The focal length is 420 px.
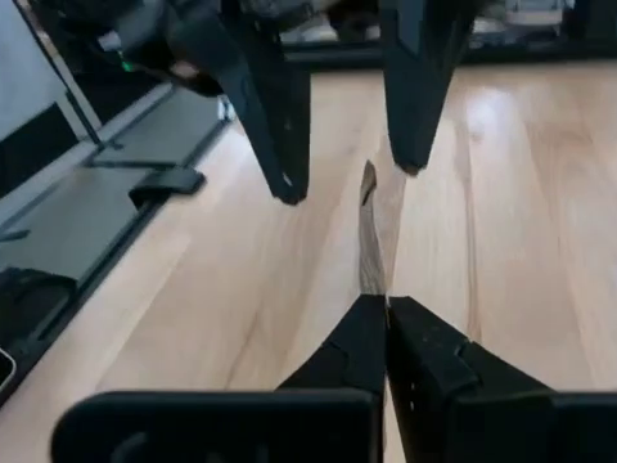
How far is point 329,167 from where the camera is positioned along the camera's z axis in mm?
337

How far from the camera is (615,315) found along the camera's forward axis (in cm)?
19.2

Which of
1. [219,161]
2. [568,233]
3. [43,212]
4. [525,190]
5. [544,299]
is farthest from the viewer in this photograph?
[43,212]

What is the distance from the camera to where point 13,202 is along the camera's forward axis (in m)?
2.044

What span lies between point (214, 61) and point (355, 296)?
0.137m

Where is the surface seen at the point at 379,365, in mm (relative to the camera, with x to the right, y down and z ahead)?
(11, 22, 66)

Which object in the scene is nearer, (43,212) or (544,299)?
(544,299)

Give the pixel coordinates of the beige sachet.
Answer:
[373,286]

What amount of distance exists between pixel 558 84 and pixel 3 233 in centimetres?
223.3

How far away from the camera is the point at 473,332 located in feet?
0.659

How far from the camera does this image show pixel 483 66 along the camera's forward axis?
43.7cm

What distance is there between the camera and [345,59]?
47.8 centimetres

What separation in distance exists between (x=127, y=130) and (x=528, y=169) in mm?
2675

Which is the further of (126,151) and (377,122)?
(126,151)

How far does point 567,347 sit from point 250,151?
0.288 meters

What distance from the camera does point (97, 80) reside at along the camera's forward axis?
0.597 m

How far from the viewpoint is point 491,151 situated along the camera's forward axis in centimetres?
31.6

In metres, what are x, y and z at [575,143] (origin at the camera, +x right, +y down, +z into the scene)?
(0.204, -0.068, 0.305)
